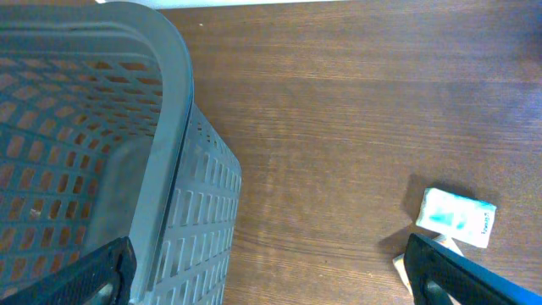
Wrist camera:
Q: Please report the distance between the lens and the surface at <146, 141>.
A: about 0.453 m
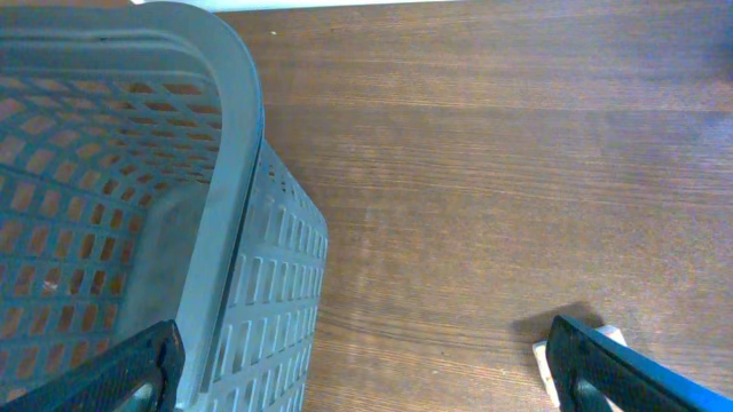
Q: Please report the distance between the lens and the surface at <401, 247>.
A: about 0.414 m
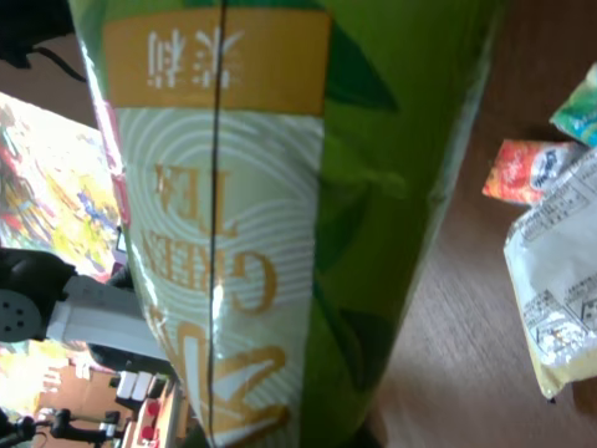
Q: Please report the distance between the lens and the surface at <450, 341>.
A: about 0.391 m
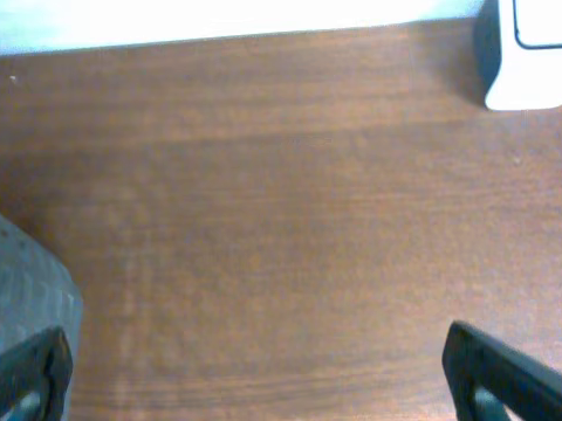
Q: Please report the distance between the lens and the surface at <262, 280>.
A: about 0.359 m
